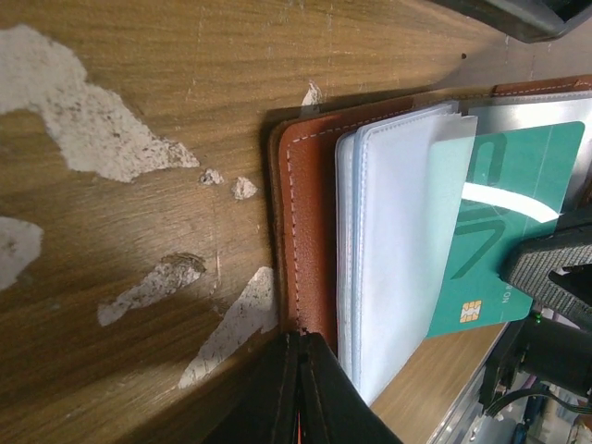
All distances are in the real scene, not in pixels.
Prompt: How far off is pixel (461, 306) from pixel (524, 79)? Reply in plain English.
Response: Pixel (524, 79) and pixel (461, 306) are 14.1 cm apart.

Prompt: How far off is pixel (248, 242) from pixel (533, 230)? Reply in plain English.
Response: Pixel (533, 230) and pixel (248, 242) are 11.3 cm apart.

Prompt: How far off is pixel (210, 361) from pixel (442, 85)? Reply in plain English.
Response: Pixel (442, 85) and pixel (210, 361) are 11.8 cm apart.

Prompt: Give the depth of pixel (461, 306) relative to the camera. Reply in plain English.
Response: Along the camera's viewing axis, pixel (461, 306) is 14.4 cm out.

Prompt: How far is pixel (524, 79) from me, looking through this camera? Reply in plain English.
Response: Measured from the camera, pixel (524, 79) is 19.9 cm away.

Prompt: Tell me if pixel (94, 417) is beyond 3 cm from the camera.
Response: Yes.

